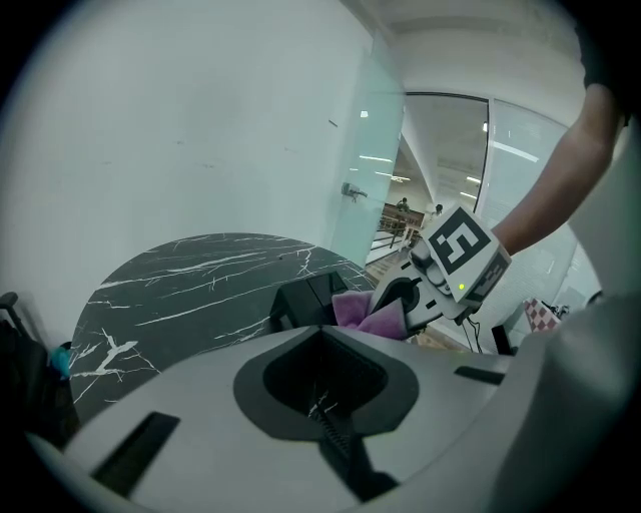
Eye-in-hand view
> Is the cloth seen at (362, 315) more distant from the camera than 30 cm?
no
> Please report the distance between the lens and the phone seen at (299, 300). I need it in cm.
approx. 20.3 cm
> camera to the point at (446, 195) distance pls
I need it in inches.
approx. 149.3 in
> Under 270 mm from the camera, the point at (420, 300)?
yes
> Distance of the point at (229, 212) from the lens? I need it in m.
approx. 0.605 m
